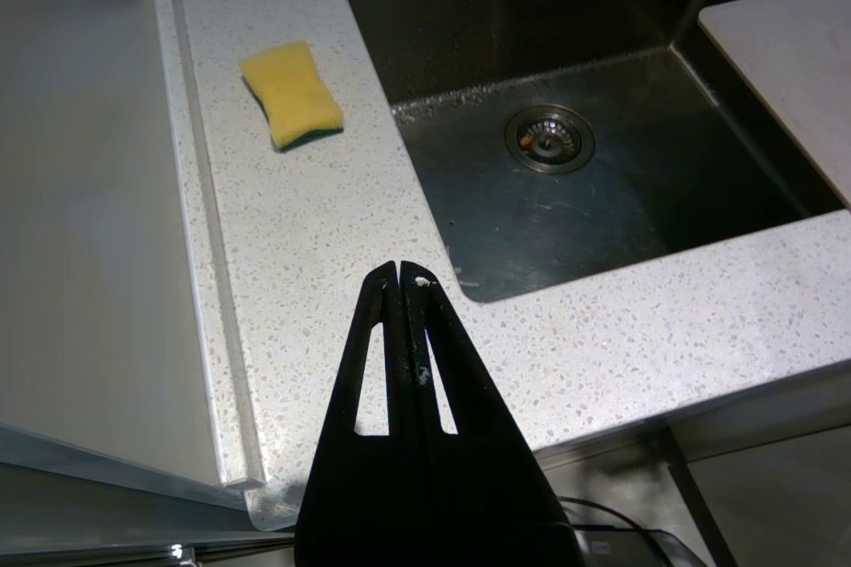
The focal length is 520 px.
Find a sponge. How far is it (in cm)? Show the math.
Pixel: (293, 95)
Edges: (262, 109), (323, 81)
Size in pixels = √((323 − 262)² + (109 − 81)²) = 67 px
Physical size ≈ 5.6 cm
Distance from the camera = focal length × physical size / size in pixels = 520 × 5.6 / 67 = 43.5 cm
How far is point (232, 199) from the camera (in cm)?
40.0
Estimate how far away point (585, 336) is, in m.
0.33
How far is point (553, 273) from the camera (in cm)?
60.6
